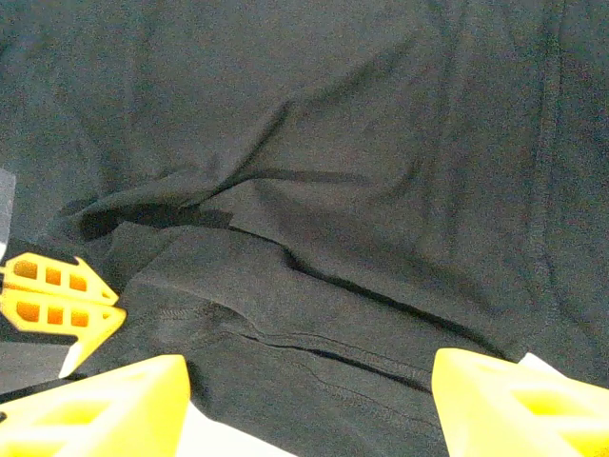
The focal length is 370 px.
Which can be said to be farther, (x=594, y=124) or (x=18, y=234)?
(x=18, y=234)

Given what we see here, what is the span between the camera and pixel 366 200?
225 millimetres

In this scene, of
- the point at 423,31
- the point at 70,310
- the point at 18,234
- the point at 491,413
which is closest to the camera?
the point at 491,413

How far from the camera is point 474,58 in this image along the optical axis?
21.2 centimetres

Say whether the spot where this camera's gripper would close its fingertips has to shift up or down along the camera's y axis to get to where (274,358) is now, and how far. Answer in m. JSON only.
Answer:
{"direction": "down", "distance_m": 0.044}

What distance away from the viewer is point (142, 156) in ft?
0.931

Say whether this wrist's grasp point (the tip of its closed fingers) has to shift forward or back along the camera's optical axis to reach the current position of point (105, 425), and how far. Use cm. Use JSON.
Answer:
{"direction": "back", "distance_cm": 3.2}

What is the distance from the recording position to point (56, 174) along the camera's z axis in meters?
0.312

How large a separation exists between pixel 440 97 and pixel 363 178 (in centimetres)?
6.4

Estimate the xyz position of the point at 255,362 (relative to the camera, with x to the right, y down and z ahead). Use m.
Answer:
(-0.031, 0.083, 0.231)

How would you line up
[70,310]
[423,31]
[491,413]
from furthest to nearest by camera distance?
[423,31], [70,310], [491,413]

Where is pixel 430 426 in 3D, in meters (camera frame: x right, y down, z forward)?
(0.068, 0.108, 0.201)

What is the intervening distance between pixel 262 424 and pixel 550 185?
0.711 ft

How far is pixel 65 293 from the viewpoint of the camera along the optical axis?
0.603 ft

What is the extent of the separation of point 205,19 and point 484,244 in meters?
0.251

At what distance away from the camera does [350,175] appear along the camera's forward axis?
0.230 metres

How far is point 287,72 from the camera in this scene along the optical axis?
0.250 meters

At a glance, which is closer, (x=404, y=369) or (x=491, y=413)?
(x=491, y=413)

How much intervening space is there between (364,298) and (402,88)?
128 mm

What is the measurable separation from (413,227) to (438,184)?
28 millimetres

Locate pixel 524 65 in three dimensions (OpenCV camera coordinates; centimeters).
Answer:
(12.1, -9.0, 20.3)

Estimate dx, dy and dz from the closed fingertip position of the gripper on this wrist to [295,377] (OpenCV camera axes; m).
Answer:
(-0.007, 0.054, 0.130)

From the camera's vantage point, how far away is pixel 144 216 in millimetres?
275

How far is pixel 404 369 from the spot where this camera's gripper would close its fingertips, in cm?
13.0

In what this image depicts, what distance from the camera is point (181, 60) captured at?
0.280 metres

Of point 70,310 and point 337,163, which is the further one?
point 337,163

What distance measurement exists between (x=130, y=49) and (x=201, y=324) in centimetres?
23.0
